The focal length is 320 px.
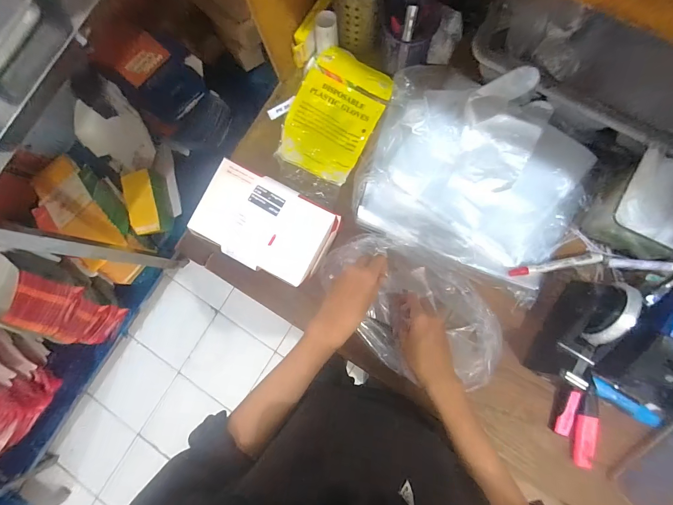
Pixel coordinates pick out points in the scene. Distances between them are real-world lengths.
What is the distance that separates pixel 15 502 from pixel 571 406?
186.6 cm

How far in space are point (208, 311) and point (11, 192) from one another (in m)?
0.839

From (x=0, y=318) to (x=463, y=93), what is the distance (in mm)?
1427

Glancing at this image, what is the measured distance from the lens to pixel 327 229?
429 mm

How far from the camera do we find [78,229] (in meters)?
1.204

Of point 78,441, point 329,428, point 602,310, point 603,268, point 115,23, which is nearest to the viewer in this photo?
point 329,428

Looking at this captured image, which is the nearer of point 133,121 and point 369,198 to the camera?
point 369,198

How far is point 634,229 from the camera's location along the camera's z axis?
446mm

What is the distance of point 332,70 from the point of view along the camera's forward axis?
0.565m

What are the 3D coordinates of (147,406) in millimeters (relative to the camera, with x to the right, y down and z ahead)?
(-841, 688, 1433)

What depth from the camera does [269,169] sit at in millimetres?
548

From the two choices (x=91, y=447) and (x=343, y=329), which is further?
(x=91, y=447)

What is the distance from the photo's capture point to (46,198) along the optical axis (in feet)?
4.110

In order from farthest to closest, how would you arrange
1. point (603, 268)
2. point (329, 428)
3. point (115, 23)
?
point (115, 23), point (603, 268), point (329, 428)

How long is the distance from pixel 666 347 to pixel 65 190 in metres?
1.701

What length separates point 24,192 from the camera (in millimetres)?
1228

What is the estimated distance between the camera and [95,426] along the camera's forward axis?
1427 millimetres

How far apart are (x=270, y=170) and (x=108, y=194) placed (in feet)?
3.383

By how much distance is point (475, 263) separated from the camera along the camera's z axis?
0.529m

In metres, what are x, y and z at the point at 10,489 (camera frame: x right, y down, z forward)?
(-1.224, 0.890, 1.207)

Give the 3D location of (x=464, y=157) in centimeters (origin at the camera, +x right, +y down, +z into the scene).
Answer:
(21.4, -15.8, 53.7)

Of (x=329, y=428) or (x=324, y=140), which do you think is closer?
(x=329, y=428)

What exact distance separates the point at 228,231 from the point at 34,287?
3.436 feet
